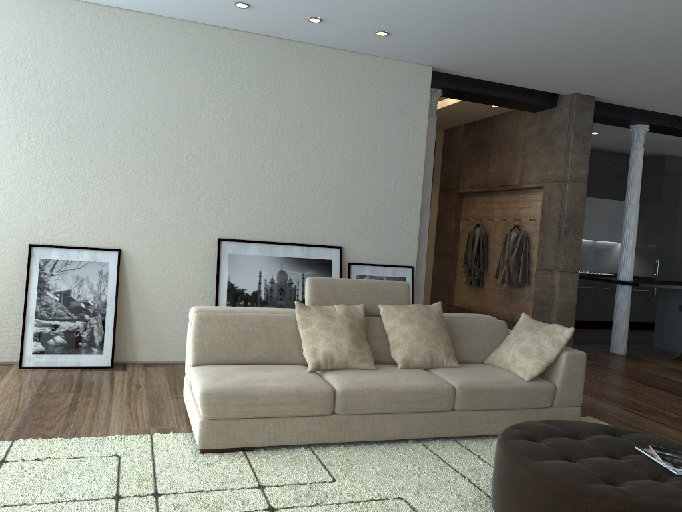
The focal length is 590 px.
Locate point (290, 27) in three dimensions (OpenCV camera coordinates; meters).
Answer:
(-0.44, -1.97, 5.08)

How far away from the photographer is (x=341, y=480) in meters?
3.00

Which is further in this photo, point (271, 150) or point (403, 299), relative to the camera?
point (271, 150)

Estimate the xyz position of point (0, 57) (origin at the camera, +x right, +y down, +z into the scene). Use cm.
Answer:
(-268, -157, 466)

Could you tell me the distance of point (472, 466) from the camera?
332 cm

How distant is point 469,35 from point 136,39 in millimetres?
2810

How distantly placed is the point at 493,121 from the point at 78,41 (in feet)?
17.2

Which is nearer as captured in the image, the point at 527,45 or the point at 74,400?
the point at 74,400

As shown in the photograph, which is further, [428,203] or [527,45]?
[428,203]

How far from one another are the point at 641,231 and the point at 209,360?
9078 millimetres

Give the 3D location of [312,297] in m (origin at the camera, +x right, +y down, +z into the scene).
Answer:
(-0.20, 0.28, 4.07)

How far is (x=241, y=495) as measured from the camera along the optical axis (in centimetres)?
274

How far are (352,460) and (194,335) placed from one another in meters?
1.25

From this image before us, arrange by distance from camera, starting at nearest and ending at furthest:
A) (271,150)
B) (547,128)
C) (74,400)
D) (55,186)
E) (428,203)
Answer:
(74,400) → (55,186) → (271,150) → (428,203) → (547,128)

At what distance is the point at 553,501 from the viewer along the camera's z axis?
2.35 metres

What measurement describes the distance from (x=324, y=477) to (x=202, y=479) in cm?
61

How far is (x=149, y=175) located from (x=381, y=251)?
7.51 ft

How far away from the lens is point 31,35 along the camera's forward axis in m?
4.72

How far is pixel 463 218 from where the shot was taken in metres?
8.76

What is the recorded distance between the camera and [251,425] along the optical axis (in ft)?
10.7

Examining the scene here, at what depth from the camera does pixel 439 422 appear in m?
3.66

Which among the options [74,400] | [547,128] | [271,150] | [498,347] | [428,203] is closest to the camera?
[74,400]

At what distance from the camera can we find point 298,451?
3.33 metres
